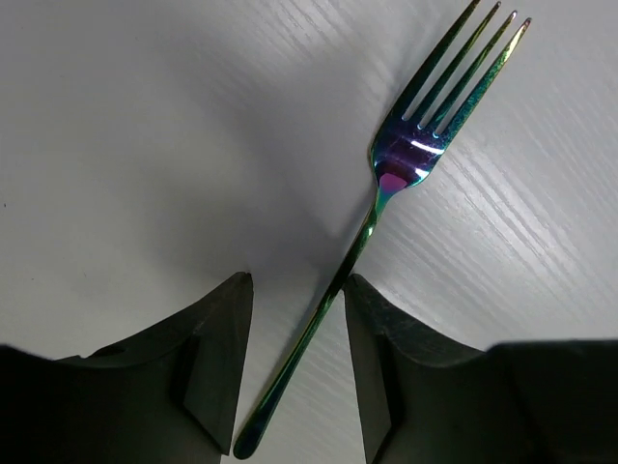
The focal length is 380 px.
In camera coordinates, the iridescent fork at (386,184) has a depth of 13.3 cm.
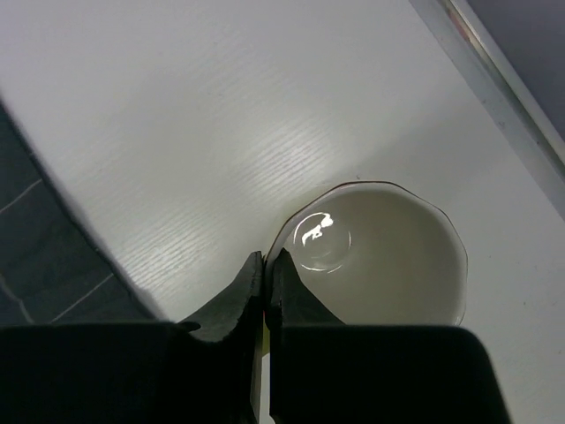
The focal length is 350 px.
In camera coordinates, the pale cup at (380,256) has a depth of 19.1 cm.
